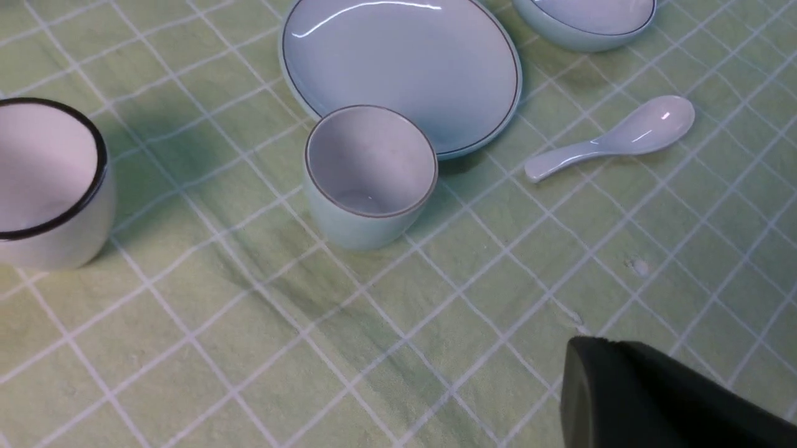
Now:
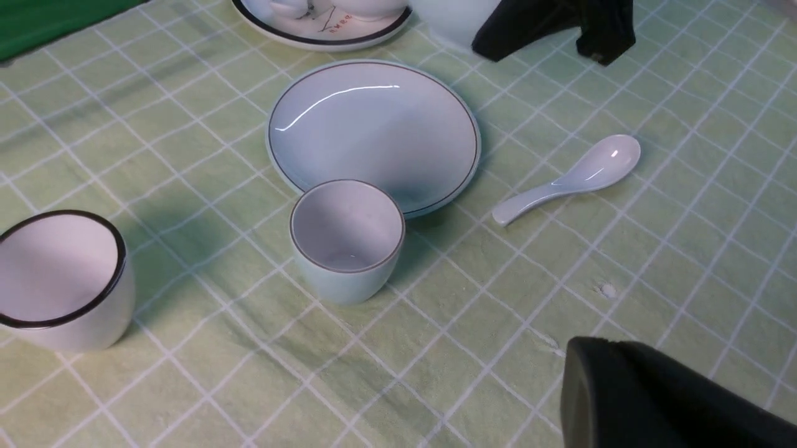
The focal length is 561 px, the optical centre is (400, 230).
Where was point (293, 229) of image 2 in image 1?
[308, 157]
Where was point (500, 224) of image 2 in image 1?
[532, 179]
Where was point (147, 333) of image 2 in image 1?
[124, 256]
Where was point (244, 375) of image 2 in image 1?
[234, 317]
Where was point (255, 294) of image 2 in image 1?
[253, 226]
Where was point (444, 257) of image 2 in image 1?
[466, 209]
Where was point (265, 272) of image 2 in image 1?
[265, 202]
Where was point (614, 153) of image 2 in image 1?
[665, 115]
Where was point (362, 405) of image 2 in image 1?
[365, 365]
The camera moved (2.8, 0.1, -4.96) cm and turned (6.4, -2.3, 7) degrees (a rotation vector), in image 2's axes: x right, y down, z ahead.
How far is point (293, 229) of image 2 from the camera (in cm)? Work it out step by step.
Match in image 1: (308, 157)
Lens distortion: small
Corrected for the turn = (308, 157) rotated by (-6.4, 2.3, -7) degrees = (327, 230)
Parallax in x = 327 - 293 = 34 px
Pixels from centre = 327 - 400 = -73 px
Depth = (focal length · move right - pixels from centre · move ahead) / parallax = (561 · 2.8 - (-73) · (-4.96)) / 34 = (1570.8 - 362.08) / 34 = 1208.72 / 34 = 35.6 cm
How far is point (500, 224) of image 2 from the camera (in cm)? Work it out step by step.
Match in image 1: (532, 179)
Lens distortion: small
Corrected for the turn = (532, 179) rotated by (-6.4, 2.3, -7) degrees = (552, 224)
Parallax in x = 552 - 500 = 52 px
Pixels from centre = 552 - 400 = 152 px
Depth = (focal length · move right - pixels from centre · move ahead) / parallax = (561 · 2.8 - 152 · (-4.96)) / 52 = (1570.8 - (-753.92)) / 52 = 2324.72 / 52 = 44.7 cm
